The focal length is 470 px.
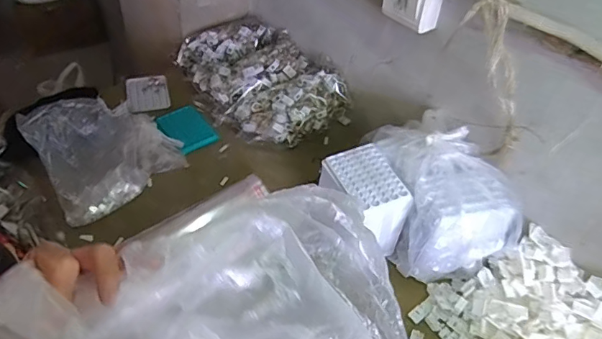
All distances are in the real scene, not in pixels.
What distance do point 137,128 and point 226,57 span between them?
0.32 m

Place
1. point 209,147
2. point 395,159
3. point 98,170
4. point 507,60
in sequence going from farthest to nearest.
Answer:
point 209,147 → point 98,170 → point 395,159 → point 507,60

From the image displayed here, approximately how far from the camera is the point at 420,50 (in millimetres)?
827

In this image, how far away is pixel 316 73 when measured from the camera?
101.1 centimetres

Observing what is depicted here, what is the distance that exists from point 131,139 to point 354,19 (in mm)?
489

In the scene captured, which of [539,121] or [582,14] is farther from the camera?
[539,121]

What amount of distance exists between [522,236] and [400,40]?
393 mm

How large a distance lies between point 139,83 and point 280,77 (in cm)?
35.0

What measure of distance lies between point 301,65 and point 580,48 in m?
0.59

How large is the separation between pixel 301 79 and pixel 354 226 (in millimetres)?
603

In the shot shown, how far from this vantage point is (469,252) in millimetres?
721

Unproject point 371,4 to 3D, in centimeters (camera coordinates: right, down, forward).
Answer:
(13.0, -30.4, 88.3)

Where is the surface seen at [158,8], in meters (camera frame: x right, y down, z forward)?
(-0.356, -0.402, 1.175)

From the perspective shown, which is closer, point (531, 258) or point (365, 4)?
point (531, 258)

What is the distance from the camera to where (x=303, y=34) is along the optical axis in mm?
1116

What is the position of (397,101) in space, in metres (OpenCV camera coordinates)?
(0.185, -0.131, 0.919)

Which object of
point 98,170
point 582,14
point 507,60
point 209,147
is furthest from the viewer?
point 209,147

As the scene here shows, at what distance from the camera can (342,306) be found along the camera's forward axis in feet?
1.25

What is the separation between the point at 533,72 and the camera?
2.172 feet

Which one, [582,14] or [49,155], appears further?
[49,155]

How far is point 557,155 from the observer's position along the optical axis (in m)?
0.69

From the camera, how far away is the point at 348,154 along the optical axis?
76.4 centimetres

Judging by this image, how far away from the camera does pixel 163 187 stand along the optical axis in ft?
2.93
